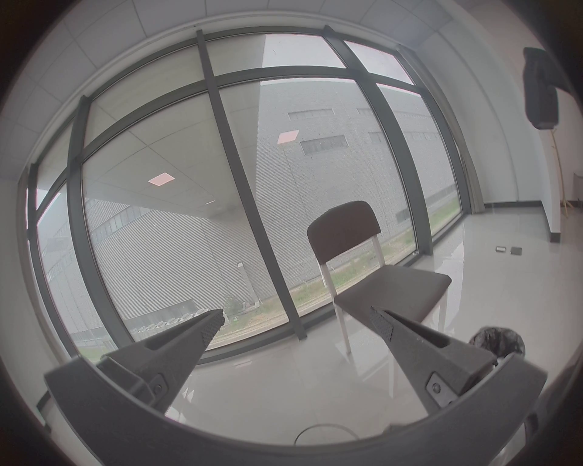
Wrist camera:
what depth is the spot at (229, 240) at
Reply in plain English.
The spot at (229, 240) lies at roughly 100.9 cm from the camera.
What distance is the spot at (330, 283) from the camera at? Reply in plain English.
The depth of the spot at (330, 283) is 68.9 cm.
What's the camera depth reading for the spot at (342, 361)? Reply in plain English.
The camera is separated from the spot at (342, 361) by 70.4 cm.
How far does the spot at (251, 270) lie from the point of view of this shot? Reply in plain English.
Relative to the camera, the spot at (251, 270) sits at a depth of 104.9 cm.
